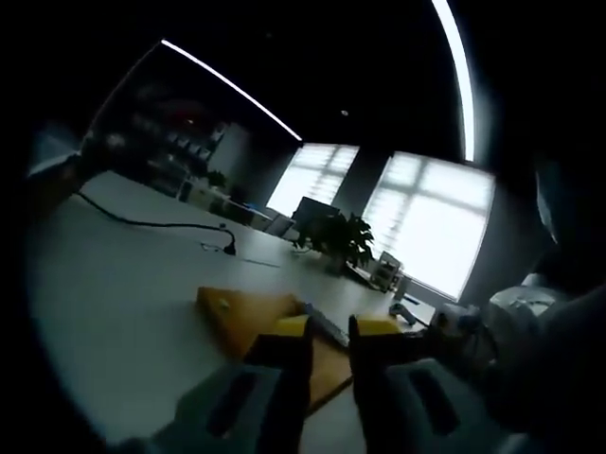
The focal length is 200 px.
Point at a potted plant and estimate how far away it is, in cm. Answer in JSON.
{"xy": [342, 238], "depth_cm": 117.5}
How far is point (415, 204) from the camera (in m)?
2.796
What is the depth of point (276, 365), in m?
0.066
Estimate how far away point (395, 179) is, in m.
3.119
